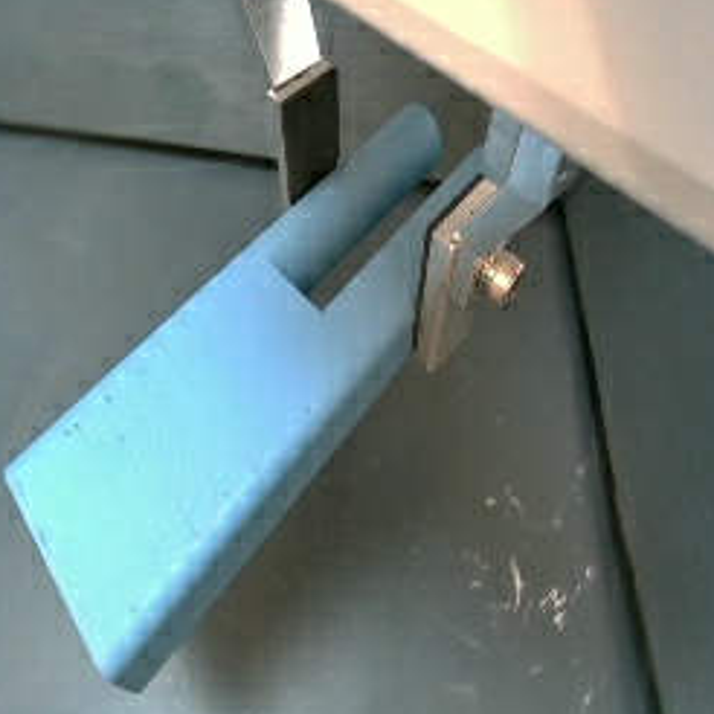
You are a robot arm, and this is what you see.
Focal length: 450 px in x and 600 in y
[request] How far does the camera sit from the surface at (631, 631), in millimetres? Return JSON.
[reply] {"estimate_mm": 167}
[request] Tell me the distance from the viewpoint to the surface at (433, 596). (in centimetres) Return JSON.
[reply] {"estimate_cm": 16.9}
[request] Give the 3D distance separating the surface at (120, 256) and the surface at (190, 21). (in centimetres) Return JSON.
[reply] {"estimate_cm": 11.8}
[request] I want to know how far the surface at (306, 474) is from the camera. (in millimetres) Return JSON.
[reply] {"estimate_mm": 118}
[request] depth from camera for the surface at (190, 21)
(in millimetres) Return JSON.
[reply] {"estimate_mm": 271}
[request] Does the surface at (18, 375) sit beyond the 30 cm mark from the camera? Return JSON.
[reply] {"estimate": false}
